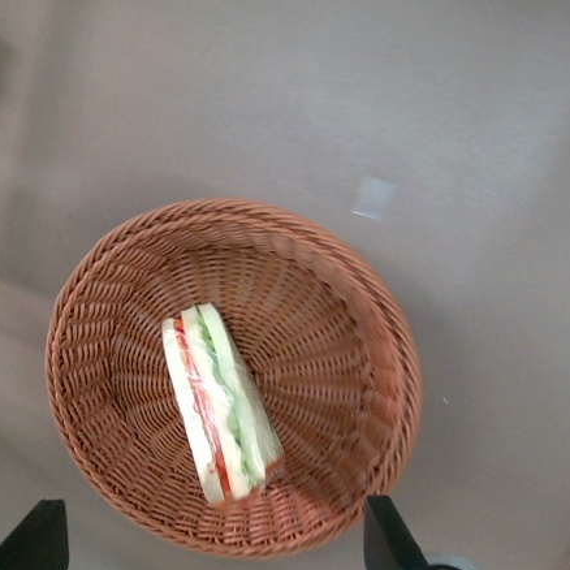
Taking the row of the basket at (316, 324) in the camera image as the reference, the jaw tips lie below it.
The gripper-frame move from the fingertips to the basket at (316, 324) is 0.07 m to the right, 0.01 m up and 0.25 m forward.
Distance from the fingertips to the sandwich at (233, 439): 0.18 m.
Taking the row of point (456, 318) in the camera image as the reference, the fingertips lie below it.
